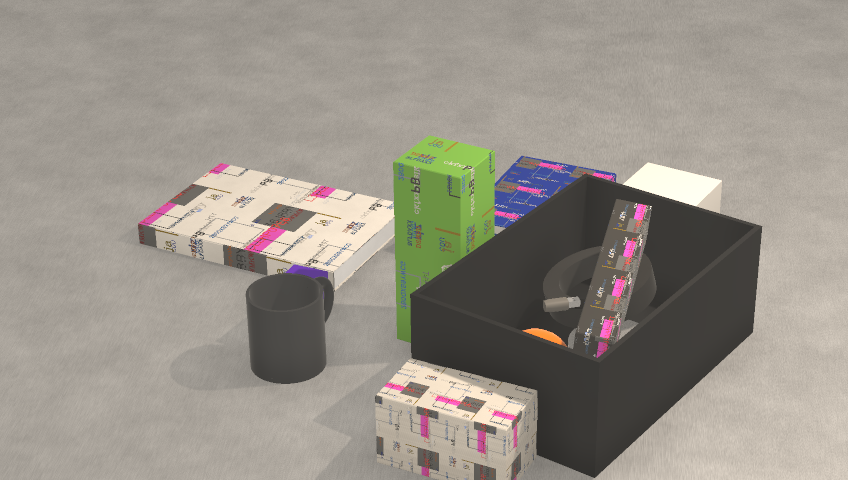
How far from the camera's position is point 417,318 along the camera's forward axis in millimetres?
1633

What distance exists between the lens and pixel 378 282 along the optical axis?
6.189 feet

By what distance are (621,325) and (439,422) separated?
0.21 meters

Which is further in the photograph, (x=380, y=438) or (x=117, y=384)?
(x=117, y=384)

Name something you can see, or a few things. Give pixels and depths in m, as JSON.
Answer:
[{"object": "plug", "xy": [560, 304], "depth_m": 1.706}, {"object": "book", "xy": [271, 224], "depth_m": 1.951}]

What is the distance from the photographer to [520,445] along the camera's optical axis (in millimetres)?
1560

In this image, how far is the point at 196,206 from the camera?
199.1 centimetres

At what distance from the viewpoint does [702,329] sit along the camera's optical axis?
168.3 cm

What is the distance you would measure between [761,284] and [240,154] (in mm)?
659

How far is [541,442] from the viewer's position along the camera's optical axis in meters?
1.60

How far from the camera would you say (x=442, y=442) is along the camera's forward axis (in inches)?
61.29

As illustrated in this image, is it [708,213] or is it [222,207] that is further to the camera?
[222,207]

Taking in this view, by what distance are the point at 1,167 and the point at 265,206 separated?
0.36 meters

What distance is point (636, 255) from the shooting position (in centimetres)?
168.3

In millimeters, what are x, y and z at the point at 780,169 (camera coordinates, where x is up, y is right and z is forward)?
(83, 419, 2109)

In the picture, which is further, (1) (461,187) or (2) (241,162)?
(2) (241,162)

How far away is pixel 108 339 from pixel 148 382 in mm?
94

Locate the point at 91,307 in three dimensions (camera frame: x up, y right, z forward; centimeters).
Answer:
(-6.9, -34.2, 184.8)
